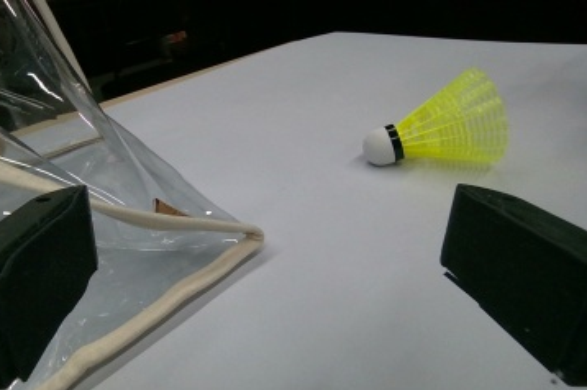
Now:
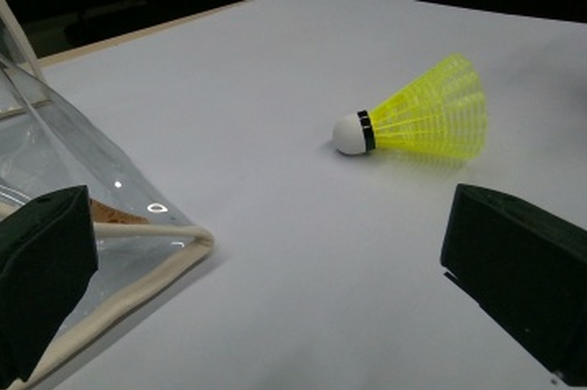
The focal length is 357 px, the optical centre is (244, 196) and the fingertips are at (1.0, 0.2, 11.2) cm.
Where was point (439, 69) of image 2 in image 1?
[457, 82]
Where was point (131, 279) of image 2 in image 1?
[194, 269]
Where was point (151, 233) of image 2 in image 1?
[210, 227]
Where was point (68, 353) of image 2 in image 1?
[134, 335]
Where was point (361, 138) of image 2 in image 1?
[390, 149]
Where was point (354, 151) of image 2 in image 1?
[385, 161]
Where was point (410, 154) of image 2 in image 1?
[438, 162]
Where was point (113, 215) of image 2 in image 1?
[176, 212]
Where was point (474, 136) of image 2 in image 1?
[497, 138]
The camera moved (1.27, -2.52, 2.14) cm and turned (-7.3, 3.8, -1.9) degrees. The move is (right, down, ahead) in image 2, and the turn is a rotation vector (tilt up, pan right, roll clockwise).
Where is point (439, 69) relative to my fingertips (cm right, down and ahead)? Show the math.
Match in image 1: (457, 82)
Lens distortion: small
Corrected for the turn = (457, 82) rotated by (7.3, -3.8, 1.9) degrees = (440, 42)
Disparity in y = 42 − 69 = -27 px
Pixels from centre = 42 − 196 = -154 px
Depth = (focal length × move down − pixels from centre × move ahead) ÷ disparity = (357 × (-2.52) − (-154) × 2.14) ÷ (-27) = (-899.64 − (-329.56)) ÷ (-27) = -570.08 ÷ (-27) = 21.1 cm
Right of the camera ≈ 11.7 cm
Down from the camera ≈ -7.6 cm
From the fingertips = (right, down, depth) − fingertips = (11.7, -7.6, 21.1) − (1.0, 0.2, 11.2) = (10.7, -7.8, 9.9) cm
Between the fingers? no
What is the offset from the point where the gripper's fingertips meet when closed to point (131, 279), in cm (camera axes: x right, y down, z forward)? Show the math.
Match in image 1: (194, 269)
Lens distortion: small
Corrected for the turn = (194, 269) rotated by (7.3, -3.8, 1.9) degrees = (169, 221)
Disparity in y = 221 − 279 = -58 px
Pixels from centre = 221 − 196 = 25 px
Depth = (focal length × move down − pixels from centre × move ahead) ÷ disparity = (357 × (-2.52) − 25 × 2.14) ÷ (-58) = (-899.64 − 53.5) ÷ (-58) = -953.14 ÷ (-58) = 16.4 cm
Right of the camera = (x − centre x) × depth ÷ focal length = (131 − 244) × 16.4 ÷ 357 = -5.2 cm
Down from the camera = (y − centre y) × depth ÷ focal length = (279 − 196) × 16.4 ÷ 357 = 3.8 cm
From the fingertips = (right, down, depth) − fingertips = (-5.2, 3.8, 16.4) − (1.0, 0.2, 11.2) = (-6.2, 3.6, 5.2) cm
Between the fingers? no
